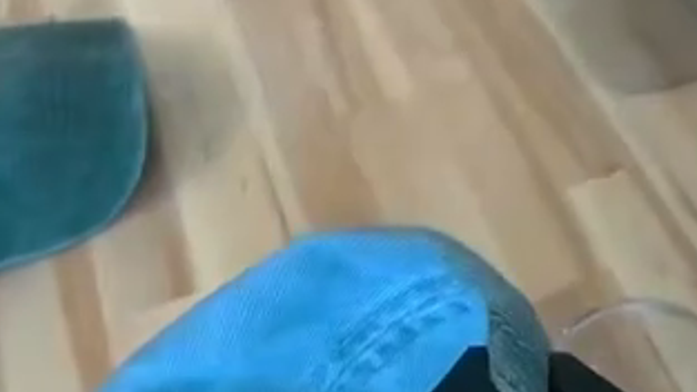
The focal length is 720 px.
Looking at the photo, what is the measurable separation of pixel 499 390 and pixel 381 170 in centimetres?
28.9

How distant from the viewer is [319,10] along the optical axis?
17.62 inches

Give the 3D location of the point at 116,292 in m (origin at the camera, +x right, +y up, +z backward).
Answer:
(-0.105, -0.045, -0.350)

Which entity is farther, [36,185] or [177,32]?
[177,32]

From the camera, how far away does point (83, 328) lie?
342 millimetres

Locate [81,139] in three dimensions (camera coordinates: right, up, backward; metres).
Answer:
(-0.124, 0.026, -0.370)

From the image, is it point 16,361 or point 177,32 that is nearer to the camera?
point 16,361

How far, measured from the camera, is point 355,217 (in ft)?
1.176

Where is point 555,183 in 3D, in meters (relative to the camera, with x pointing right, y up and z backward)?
(0.105, 0.007, -0.356)

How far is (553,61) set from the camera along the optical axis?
0.404 metres

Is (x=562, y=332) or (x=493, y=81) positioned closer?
(x=562, y=332)

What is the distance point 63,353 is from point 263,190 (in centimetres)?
11.6

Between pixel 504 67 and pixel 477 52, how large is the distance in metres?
0.019

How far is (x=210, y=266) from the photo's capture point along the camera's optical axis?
0.352 metres

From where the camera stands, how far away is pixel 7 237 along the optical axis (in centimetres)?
35.9

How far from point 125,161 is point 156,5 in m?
0.130

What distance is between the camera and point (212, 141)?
397 mm

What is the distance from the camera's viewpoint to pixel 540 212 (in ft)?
1.139

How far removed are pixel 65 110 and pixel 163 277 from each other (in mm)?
93

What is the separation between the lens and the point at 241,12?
452 millimetres

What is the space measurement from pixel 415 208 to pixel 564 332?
0.096 m
